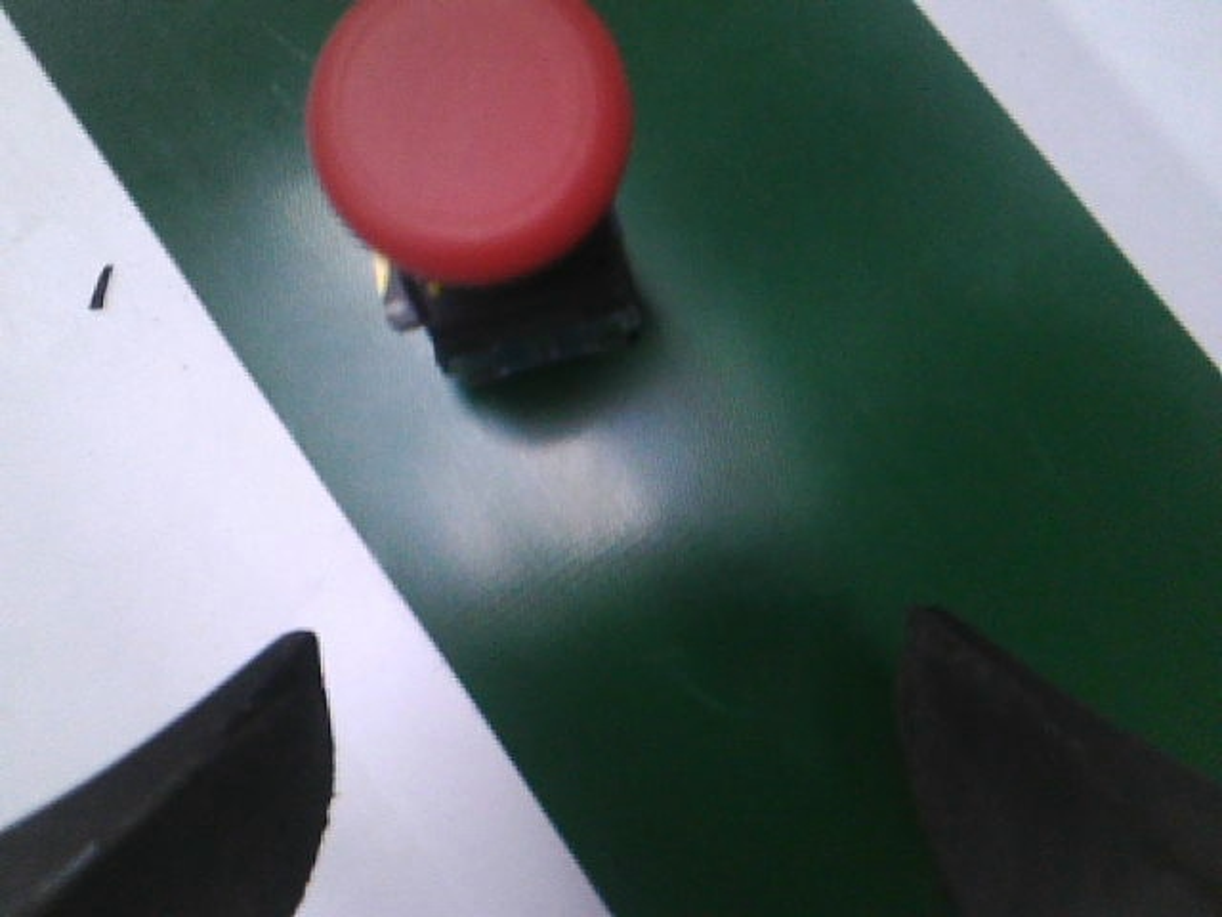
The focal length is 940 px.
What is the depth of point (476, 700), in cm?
17.3
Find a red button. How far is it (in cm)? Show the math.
Position in the image: (468, 123)
Edges: (310, 142), (629, 142)
Apparent size = 629 - 310 = 319 px
True size ≈ 3.5 cm
Depth = focal length · true size / apparent size = 940 · 3.5 / 319 = 10.3 cm
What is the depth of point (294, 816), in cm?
10.1
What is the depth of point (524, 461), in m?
0.178
